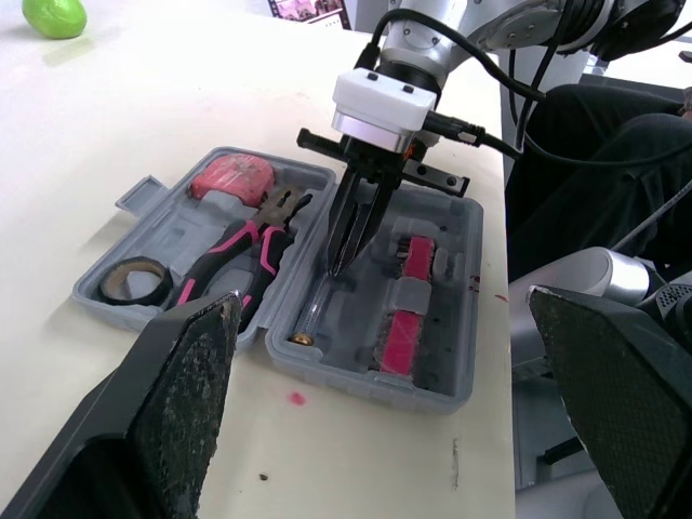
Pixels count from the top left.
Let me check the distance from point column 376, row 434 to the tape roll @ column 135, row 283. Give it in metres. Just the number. 0.169
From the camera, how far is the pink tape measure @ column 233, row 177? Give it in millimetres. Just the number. 338
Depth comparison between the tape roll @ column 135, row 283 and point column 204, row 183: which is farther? point column 204, row 183
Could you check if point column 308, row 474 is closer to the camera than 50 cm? yes
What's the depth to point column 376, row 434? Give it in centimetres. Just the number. 22.0
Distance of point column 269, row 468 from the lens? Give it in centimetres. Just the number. 20.4
